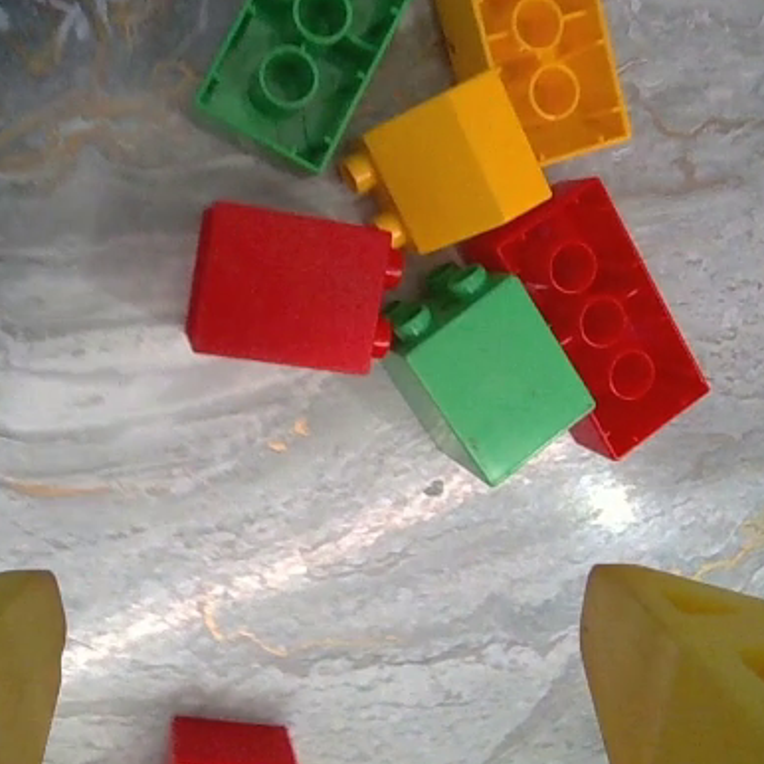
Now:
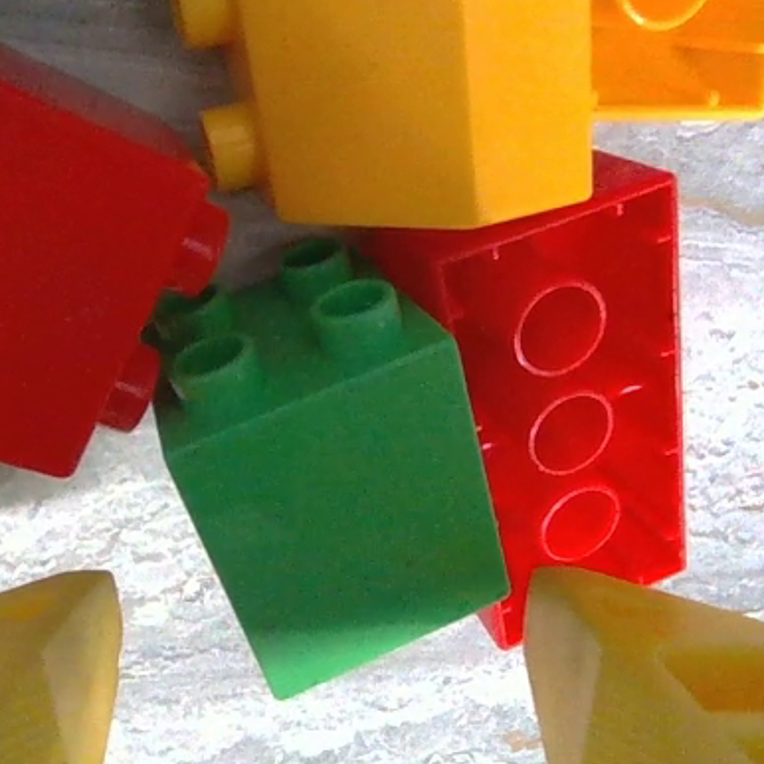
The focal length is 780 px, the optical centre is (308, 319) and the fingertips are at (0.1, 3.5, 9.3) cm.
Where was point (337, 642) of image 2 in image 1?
[512, 443]
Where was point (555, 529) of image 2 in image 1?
[617, 381]
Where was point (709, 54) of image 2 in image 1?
[597, 119]
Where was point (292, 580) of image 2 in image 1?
[478, 413]
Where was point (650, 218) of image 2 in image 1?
[595, 200]
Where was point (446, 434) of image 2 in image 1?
[527, 325]
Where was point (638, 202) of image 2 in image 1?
[584, 194]
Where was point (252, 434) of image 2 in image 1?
[436, 342]
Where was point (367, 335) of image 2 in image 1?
[474, 285]
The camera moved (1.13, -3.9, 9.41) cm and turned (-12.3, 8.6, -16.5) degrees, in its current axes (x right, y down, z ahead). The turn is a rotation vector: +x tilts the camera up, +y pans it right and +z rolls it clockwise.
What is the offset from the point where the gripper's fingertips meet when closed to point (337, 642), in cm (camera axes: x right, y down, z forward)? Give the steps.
In image 1: (512, 443)
Lens distortion: small
Without the rotation = (512, 443) rotated by (12.3, -8.6, 16.5) degrees = (372, 310)
Parallax in y = 310 − 642 = -332 px
Pixels from centre = 310 − 319 = -9 px
Depth = (focal length × move down − pixels from centre × move ahead) / parallax = (780 × (-3.9) − (-9) × 9.41) / (-332) = (-3042 − (-84.69)) / (-332) = -2957.31 / (-332) = 8.9 cm
Right of the camera = (x − centre x) × depth / focal length = (337 − 308) × 8.9 / 780 = 0.3 cm
Down from the camera = (y − centre y) × depth / focal length = (642 − 319) × 8.9 / 780 = 3.7 cm
From the fingertips = (right, down, depth) − fingertips = (0.3, 3.7, 8.9) − (0.1, 3.5, 9.3) = (0.2, 0.2, -0.4) cm
If I closed now, would that point be between the fingertips? yes
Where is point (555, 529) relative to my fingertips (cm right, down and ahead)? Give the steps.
In image 1: (617, 381)
Lens distortion: small
Without the rotation = (617, 381) rotated by (12.3, -8.6, 16.5) degrees = (483, 281)
Parallax in y = 281 − 529 = -248 px
Pixels from centre = 281 − 319 = -38 px
Depth = (focal length × move down − pixels from centre × move ahead) / parallax = (780 × (-3.9) − (-38) × 9.41) / (-248) = (-3042 − (-357.58)) / (-248) = -2684.42 / (-248) = 10.8 cm
Right of the camera = (x − centre x) × depth / focal length = (555 − 308) × 10.8 / 780 = 3.4 cm
Down from the camera = (y − centre y) × depth / focal length = (529 − 319) × 10.8 / 780 = 2.9 cm
From the fingertips = (right, down, depth) − fingertips = (3.4, 2.9, 10.8) − (0.1, 3.5, 9.3) = (3.3, -0.6, 1.5) cm
If I closed now, would that point be between the fingertips? no
